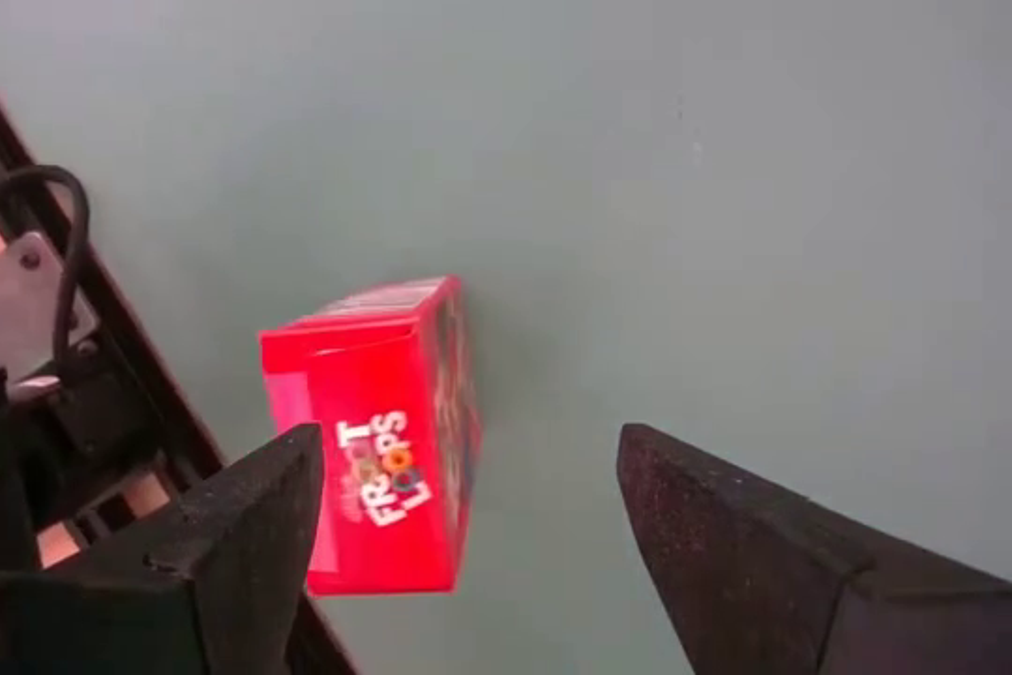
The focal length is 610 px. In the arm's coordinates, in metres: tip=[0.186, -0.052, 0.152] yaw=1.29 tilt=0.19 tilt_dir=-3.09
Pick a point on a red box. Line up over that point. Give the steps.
Red box: at (368, 362)
Where the gripper would land: (466, 335)
Offset right in the picture ≈ -0.025 m
Offset up in the picture ≈ 0.007 m (as if seen from straight overhead; perspective puts the point's pixel below the landing spot)
Picture right, in the arm's axes = (cos(yaw), sin(yaw)) = (cos(1.29), sin(1.29)) = (0.277, 0.961)
Picture up, in the arm's axes = (-sin(yaw), cos(yaw)) = (-0.961, 0.277)
Move = offset right × picture right + offset up × picture up = -0.025 × (0.277, 0.961) + 0.007 × (-0.961, 0.277) = (-0.014, -0.022) m
New position = tip + move = (0.186, -0.052) + (-0.014, -0.022) = (0.172, -0.074) m
Length of the move = √((-0.014)² + (-0.022)²) = 0.026 m
Lined up already (within 0.02 m)? 0.026 ≥ 0.02, so no
